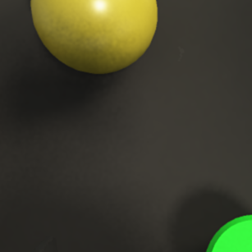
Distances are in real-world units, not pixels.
### The spot at (247, 2) from the spot at (184, 148), distance? Use a full sentence.
From the spot at (247, 2) to the spot at (184, 148) it is 7.0 cm.

### Estimate, in the real 3D scene, the distance from the spot at (205, 100) to the ball at pixel (93, 9). Use a full sentence.
Measured in 3D, the distance from the spot at (205, 100) to the ball at pixel (93, 9) is 5.1 cm.

### Which is more close to camera, the ball at pixel (93, 9) or the spot at (97, 72)? Use a full sentence.
Of the ball at pixel (93, 9) and the spot at (97, 72), the shallower in depth is the ball at pixel (93, 9).

